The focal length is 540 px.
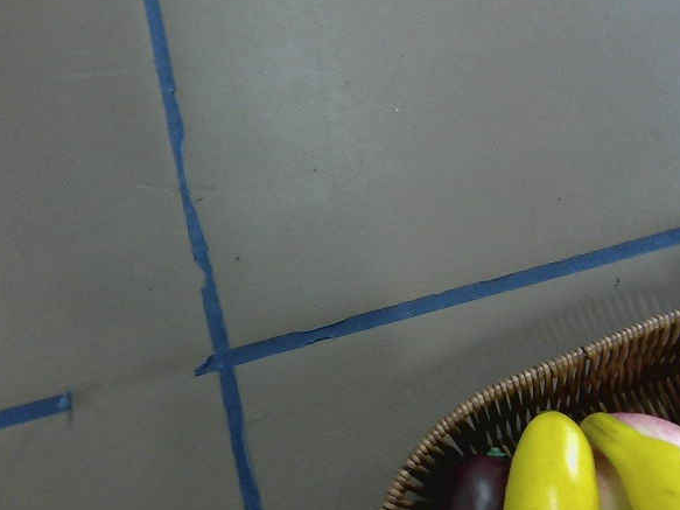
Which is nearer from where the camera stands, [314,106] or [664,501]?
[664,501]

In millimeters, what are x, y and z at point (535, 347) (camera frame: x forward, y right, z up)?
(320, 117, -55)

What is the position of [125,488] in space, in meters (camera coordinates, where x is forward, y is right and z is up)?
(0.299, -0.119, -0.130)

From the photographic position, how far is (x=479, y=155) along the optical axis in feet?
1.143

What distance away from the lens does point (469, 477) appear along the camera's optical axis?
0.839ft

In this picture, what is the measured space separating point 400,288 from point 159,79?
0.209m

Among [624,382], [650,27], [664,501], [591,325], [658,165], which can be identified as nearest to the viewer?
[664,501]

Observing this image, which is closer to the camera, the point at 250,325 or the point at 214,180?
the point at 250,325

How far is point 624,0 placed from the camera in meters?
0.378

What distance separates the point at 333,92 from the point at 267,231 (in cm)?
10.4

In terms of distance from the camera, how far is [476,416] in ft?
0.898

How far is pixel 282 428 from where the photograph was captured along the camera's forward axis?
1.008 ft

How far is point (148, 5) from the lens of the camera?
1.218ft

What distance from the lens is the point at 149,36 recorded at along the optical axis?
36.6 centimetres

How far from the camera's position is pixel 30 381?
0.312m

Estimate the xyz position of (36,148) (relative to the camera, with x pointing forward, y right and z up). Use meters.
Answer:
(0.345, -0.193, 0.068)

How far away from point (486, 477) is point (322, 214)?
0.175m

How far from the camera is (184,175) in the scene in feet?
1.123

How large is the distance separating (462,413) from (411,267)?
0.097 metres

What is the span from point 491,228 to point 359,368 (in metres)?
0.120

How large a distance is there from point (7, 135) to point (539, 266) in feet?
1.138

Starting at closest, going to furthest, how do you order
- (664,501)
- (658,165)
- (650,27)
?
(664,501) → (658,165) → (650,27)

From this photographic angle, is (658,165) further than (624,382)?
Yes
